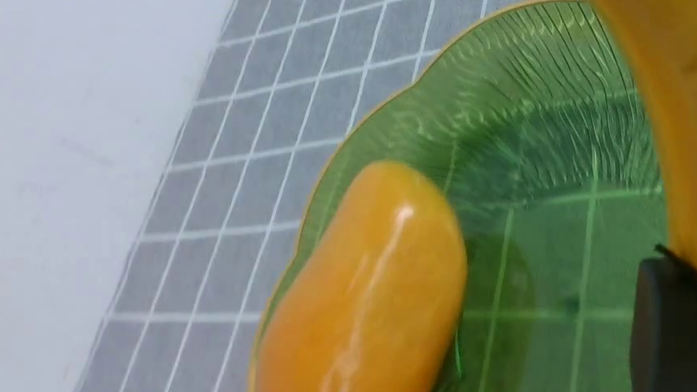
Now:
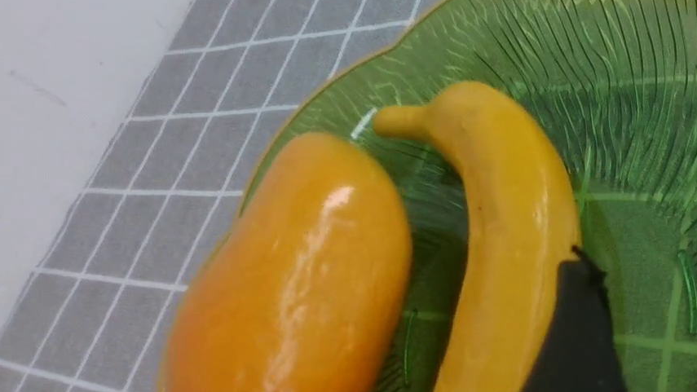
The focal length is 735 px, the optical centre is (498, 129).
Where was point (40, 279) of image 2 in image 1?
[111, 325]
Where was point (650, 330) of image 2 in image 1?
hidden
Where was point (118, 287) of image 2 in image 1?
[186, 323]
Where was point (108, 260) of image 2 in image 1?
[173, 300]
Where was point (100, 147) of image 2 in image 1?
[147, 198]
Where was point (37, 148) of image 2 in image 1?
[93, 206]
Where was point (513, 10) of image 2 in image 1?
[513, 37]
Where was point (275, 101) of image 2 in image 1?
[306, 138]
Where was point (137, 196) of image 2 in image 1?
[190, 238]
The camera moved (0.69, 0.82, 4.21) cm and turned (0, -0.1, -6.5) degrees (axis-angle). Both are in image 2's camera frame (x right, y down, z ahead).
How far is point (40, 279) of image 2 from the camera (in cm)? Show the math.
Match in image 1: (111, 325)
Lens distortion: small
Without the rotation = (111, 325) rotated by (0, 0.1, 6.5) degrees = (93, 280)
Parallax in x = 93 − 40 = 53 px
Pixels from centre = 93 − 498 = -405 px
Depth = (focal length × move right − pixels from centre × move ahead) / parallax = (735 × 0.69 − (-405) × 4.21) / 53 = (507.15 − (-1705.05)) / 53 = 2212.2 / 53 = 41.7 cm
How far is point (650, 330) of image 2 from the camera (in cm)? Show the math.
Match in image 1: hidden, so can't triangulate
Estimated depth ≈ 23.2 cm
